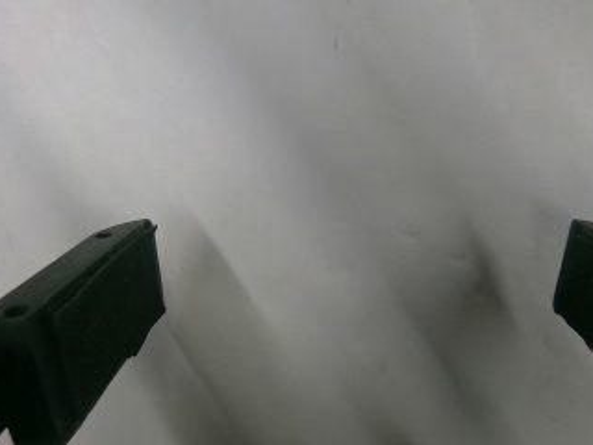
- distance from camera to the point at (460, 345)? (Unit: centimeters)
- approx. 10.4 cm
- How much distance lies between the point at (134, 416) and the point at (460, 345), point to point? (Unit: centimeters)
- approx. 8.6 cm
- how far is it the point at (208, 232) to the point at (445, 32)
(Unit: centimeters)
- approx. 8.8 cm
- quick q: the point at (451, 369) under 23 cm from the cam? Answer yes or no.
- yes
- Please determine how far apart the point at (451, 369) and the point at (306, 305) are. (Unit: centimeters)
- approx. 4.2 cm
